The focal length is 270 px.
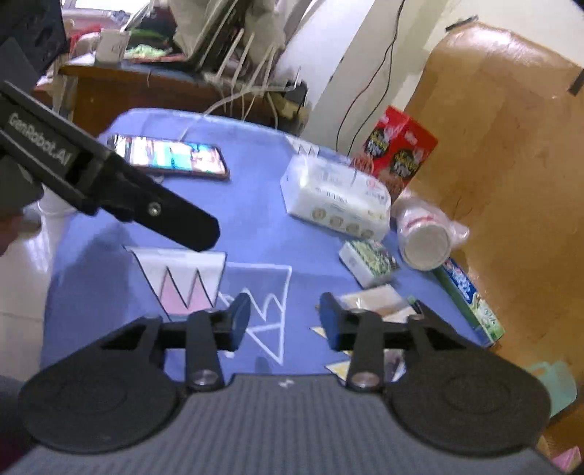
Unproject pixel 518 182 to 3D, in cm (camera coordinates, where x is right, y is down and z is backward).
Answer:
(39.5, -9.4, -33.4)

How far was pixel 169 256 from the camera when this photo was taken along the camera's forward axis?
0.641 feet

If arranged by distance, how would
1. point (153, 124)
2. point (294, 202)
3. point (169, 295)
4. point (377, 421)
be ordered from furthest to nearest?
point (153, 124)
point (294, 202)
point (169, 295)
point (377, 421)

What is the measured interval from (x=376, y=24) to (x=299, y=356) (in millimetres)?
769

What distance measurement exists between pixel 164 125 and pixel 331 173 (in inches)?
10.66

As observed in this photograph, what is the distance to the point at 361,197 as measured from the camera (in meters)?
0.333

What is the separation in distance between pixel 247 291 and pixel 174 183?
0.158m

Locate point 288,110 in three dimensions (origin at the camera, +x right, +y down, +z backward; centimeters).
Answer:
(0.4, -33.1, -66.2)

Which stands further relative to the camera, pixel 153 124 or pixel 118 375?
pixel 153 124

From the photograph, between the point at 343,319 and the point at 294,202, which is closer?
the point at 343,319

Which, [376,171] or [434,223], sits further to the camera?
[376,171]

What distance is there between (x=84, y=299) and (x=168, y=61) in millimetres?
719

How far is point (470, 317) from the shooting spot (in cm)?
32.4

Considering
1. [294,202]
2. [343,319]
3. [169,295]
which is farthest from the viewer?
[294,202]

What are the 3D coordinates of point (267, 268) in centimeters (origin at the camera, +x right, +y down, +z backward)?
(-1.7, 2.7, -23.4)

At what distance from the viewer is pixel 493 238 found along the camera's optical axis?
377mm

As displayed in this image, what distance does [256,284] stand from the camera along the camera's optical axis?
214 mm

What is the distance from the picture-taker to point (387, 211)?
0.355m

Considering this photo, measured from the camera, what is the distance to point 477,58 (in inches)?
14.23

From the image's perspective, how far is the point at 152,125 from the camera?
36.3cm

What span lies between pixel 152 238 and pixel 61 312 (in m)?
0.100

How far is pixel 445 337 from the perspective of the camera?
72 mm

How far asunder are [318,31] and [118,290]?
817 mm
